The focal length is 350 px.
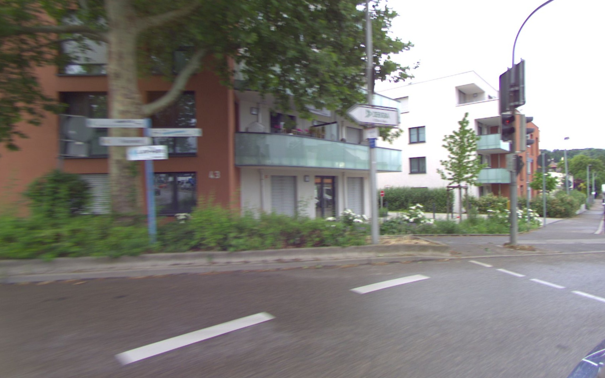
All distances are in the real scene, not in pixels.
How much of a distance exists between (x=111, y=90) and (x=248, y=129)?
715 centimetres

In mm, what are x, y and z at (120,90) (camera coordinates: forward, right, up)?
(6960, -3570, 1860)

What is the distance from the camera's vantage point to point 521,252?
748cm

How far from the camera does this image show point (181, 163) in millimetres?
12831

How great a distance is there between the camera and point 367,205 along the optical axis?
21962mm

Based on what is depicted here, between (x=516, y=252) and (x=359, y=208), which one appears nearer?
(x=516, y=252)

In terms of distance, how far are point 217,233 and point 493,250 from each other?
6.02 metres

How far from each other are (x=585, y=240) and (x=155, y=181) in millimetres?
13894

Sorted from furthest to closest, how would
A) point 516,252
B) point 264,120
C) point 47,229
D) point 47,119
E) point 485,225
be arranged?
point 264,120 > point 47,119 > point 485,225 > point 516,252 > point 47,229

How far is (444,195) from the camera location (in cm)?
2924

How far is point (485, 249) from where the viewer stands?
7.82m

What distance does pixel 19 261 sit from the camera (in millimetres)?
5922

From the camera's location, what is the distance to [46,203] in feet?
20.6

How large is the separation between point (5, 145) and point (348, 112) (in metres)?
10.2

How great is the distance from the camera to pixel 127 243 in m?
6.17

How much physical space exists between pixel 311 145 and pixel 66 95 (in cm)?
940

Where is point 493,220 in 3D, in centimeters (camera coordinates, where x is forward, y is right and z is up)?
(1226, 677, -107)

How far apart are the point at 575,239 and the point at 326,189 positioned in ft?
43.5

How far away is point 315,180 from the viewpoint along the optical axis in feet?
60.6

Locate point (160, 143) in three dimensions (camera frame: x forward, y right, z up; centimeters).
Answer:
(1313, -527, 161)

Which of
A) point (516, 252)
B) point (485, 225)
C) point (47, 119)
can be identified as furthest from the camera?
point (47, 119)

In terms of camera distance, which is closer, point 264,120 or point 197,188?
point 197,188

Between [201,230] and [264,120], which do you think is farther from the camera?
[264,120]
